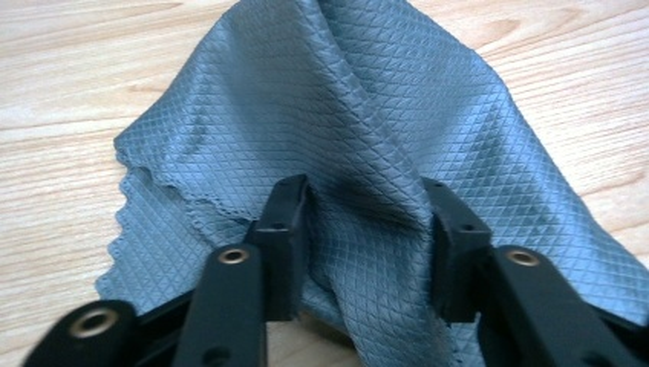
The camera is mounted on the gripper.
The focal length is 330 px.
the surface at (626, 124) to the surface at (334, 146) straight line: 138 mm
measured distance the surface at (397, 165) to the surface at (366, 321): 37 mm
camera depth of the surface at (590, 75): 152 mm
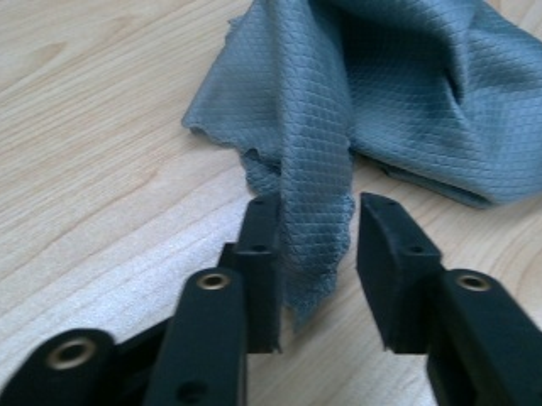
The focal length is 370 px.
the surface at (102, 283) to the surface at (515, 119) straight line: 156 mm
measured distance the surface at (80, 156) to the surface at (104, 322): 69 mm
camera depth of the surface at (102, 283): 126 mm
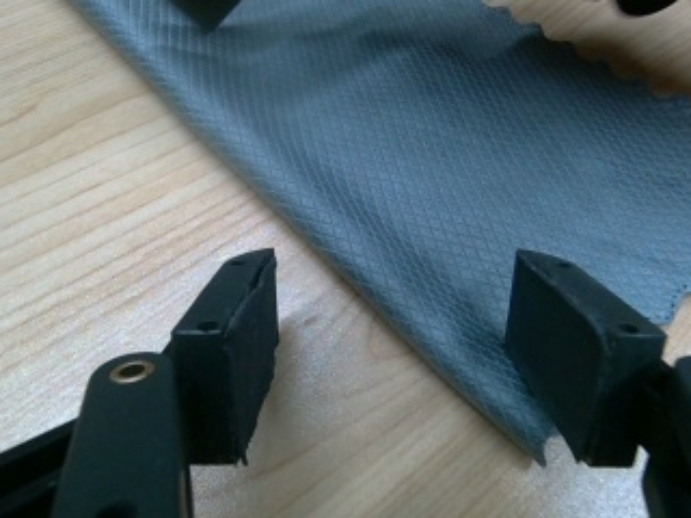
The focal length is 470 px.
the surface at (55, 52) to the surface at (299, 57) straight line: 86 mm
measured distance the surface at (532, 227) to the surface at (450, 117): 44 mm
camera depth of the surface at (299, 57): 156 mm
